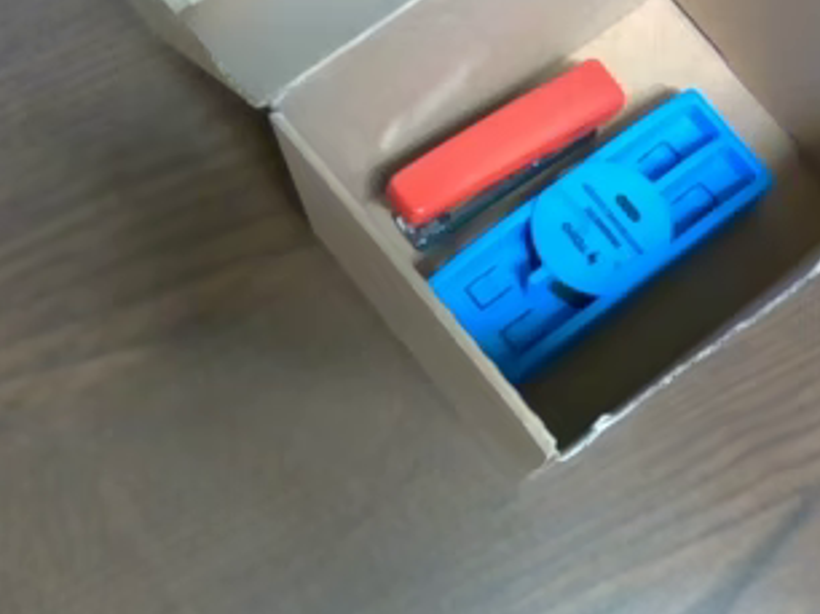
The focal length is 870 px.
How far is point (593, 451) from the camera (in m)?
0.349
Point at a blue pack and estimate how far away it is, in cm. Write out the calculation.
Pixel: (660, 186)
Opposite edges: (560, 178), (642, 284)
Apparent span = sqrt((642 - 560)^2 + (284 - 178)^2) = 134 px
Real span: about 5.2 cm
Distance from the camera = focal length * real span / apparent span = 870 * 5.2 / 134 = 33.8 cm
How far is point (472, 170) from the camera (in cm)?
32.8
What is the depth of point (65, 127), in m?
0.362
